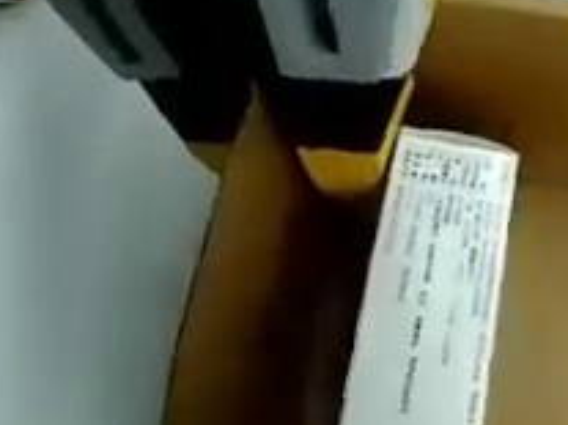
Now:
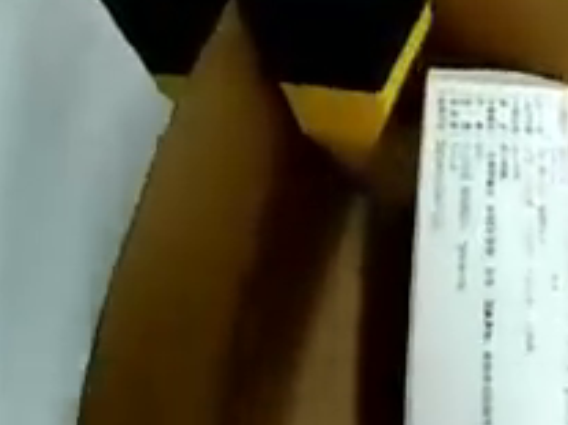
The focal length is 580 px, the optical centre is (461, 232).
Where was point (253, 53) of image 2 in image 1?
[272, 125]
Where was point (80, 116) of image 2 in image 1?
[94, 161]
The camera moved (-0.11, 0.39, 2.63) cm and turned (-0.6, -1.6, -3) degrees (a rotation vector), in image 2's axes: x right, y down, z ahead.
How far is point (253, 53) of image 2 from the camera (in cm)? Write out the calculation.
Same point in image 1: (272, 125)
Lens distortion: too large to triangulate
Depth ≈ 9.0 cm
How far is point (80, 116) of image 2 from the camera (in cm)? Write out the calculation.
Same point in image 1: (94, 161)
Lens distortion: too large to triangulate
Depth ≈ 17.2 cm
